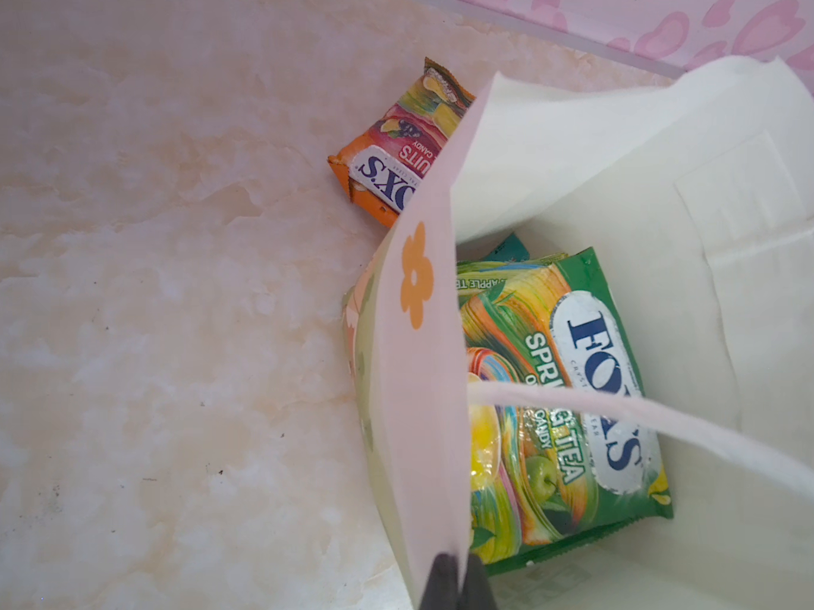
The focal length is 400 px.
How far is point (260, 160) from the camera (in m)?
0.32
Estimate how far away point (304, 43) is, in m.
0.34
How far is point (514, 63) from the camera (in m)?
0.41
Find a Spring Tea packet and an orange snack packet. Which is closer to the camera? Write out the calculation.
Spring Tea packet: pixel (570, 476), depth: about 20.4 cm
Orange snack packet: pixel (383, 162), depth: about 32.4 cm
Compare the depths: 20.4 < 32.4
Closer to the camera: Spring Tea packet
